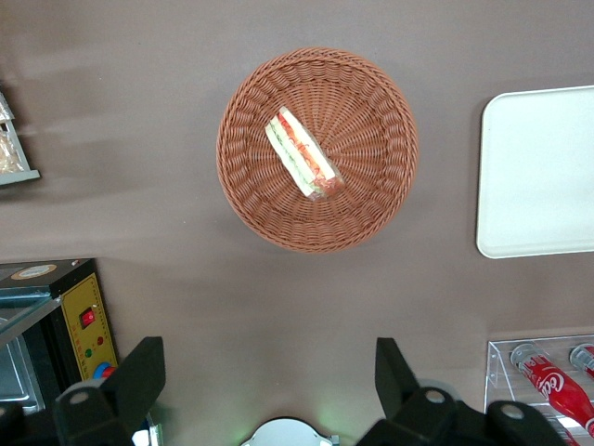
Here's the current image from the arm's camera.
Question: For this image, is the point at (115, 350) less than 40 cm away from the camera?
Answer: Nope

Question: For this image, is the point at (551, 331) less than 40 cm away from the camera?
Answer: Nope

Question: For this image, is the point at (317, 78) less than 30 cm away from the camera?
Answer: Nope

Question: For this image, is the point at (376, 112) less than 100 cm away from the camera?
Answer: Yep

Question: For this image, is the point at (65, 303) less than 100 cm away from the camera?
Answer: Yep

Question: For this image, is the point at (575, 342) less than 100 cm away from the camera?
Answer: Yep

